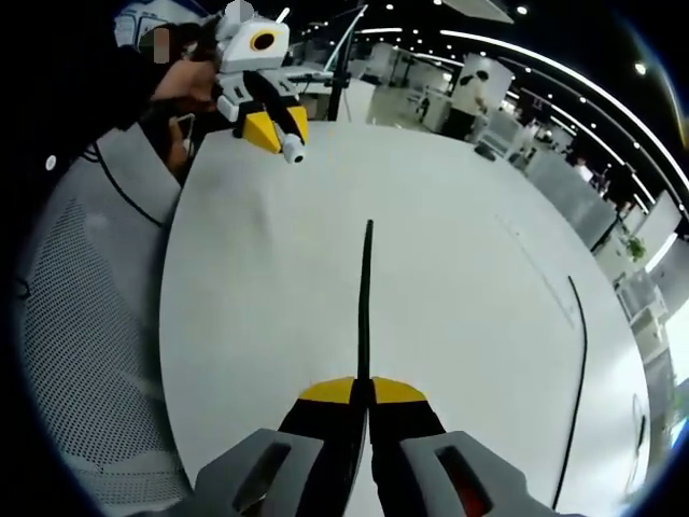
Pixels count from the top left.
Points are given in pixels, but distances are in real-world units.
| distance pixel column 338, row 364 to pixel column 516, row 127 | 3.032 m |
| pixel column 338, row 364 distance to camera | 0.181 m |
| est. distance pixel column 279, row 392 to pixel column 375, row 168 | 0.398 m |
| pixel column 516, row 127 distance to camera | 1.780 m |
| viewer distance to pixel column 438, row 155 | 0.556 m |
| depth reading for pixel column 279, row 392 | 0.155 m |
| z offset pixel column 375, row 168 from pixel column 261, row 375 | 0.248 m |
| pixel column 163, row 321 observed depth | 0.161 m |
